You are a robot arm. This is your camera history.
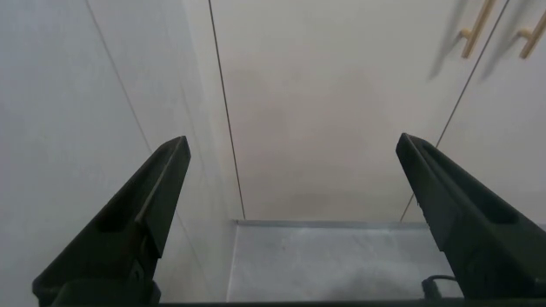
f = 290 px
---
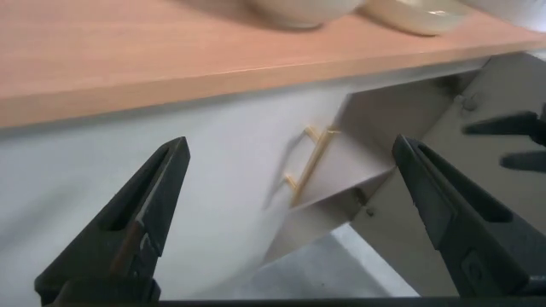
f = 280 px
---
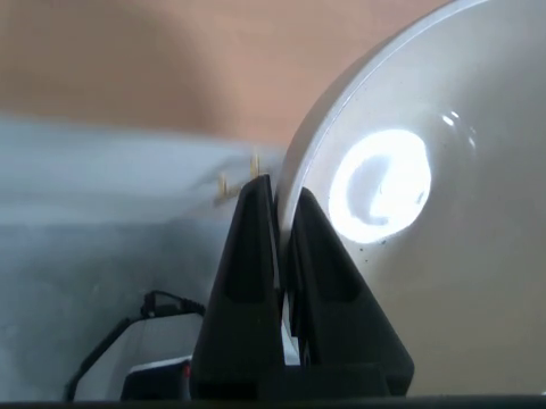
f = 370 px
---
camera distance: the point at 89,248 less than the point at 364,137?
no

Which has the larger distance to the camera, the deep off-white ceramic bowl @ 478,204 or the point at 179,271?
point at 179,271

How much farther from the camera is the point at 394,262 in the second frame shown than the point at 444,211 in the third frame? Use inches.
27.0

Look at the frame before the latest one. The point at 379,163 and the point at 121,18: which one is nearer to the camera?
point at 121,18

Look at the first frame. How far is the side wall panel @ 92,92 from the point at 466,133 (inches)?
20.8

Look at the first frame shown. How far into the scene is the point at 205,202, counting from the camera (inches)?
20.6

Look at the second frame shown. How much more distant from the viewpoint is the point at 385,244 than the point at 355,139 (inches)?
4.5

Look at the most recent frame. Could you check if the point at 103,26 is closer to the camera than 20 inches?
yes

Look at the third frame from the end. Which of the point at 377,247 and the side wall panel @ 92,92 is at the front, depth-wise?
side wall panel @ 92,92

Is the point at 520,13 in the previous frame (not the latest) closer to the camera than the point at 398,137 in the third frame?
no

